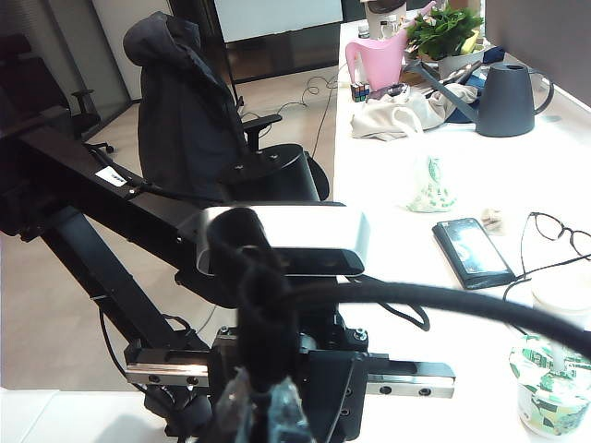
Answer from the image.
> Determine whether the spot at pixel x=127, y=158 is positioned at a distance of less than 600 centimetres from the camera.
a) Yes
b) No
a) Yes
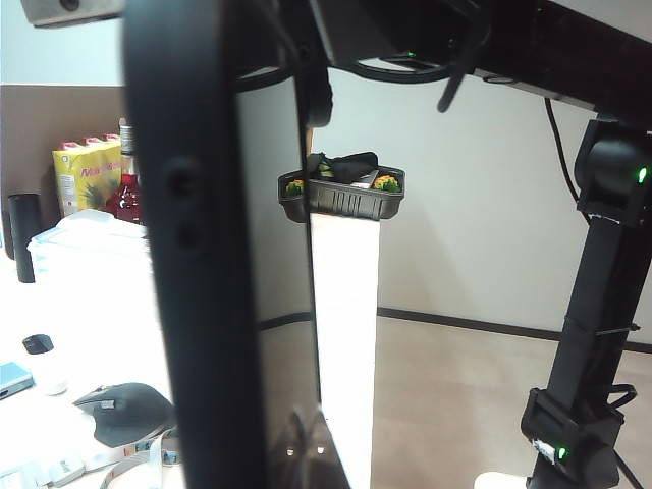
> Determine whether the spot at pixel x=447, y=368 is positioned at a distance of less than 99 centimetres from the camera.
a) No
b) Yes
a) No
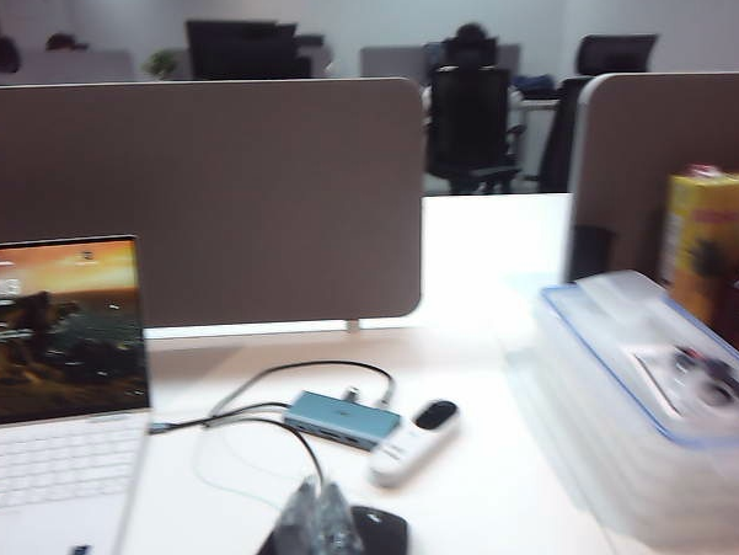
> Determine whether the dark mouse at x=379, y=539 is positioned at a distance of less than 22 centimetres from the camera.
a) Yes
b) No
b) No
